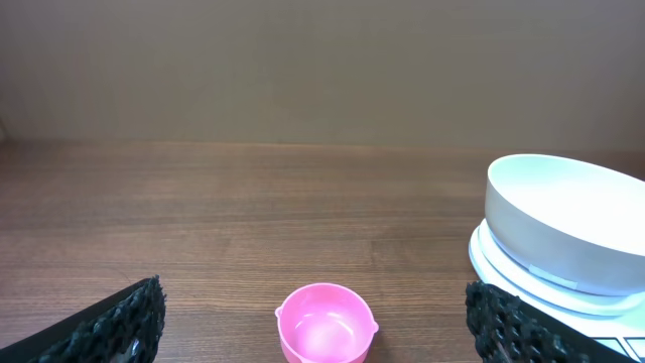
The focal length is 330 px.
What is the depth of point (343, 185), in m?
0.497
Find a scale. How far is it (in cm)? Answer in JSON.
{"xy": [606, 317], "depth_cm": 27.5}
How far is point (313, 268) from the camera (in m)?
0.344
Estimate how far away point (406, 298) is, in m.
0.314
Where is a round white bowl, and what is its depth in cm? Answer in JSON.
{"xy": [565, 206], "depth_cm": 36.6}
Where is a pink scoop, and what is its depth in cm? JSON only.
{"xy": [328, 327], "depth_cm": 28.0}
